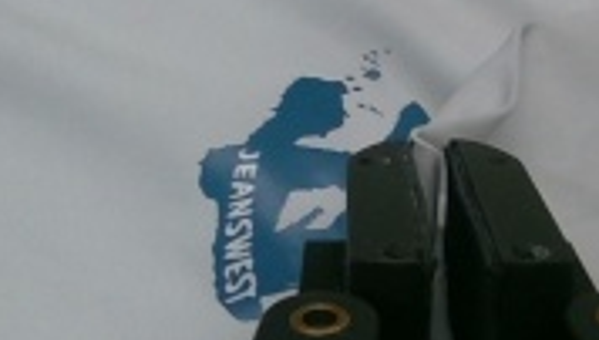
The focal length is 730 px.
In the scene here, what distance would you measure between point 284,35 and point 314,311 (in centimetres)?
8.2

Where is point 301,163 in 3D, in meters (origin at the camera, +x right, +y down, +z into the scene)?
(0.001, -0.001, 0.121)

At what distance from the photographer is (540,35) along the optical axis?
0.124 metres

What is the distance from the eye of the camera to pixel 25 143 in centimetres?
13.8

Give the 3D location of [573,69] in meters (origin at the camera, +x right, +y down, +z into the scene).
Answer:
(0.047, -0.017, 0.122)

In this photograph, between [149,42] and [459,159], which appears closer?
[459,159]

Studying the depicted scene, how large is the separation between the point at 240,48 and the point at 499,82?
0.052m

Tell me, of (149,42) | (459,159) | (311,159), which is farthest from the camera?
(149,42)

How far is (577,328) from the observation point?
0.220 ft

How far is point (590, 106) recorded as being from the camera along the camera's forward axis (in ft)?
0.390

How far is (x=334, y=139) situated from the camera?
124 millimetres

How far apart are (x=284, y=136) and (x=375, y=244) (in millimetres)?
52

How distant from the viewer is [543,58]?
12.2 cm

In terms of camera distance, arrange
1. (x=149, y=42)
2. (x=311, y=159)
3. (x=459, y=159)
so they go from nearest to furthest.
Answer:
(x=459, y=159) < (x=311, y=159) < (x=149, y=42)

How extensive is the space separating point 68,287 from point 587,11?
10.1 centimetres

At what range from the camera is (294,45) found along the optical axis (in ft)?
0.463

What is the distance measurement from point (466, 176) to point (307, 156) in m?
0.037

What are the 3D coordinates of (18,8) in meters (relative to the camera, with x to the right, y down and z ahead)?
(-0.058, -0.034, 0.158)

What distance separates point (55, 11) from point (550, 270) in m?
0.123

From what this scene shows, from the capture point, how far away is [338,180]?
11.7cm

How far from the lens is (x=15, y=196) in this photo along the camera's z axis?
131 millimetres
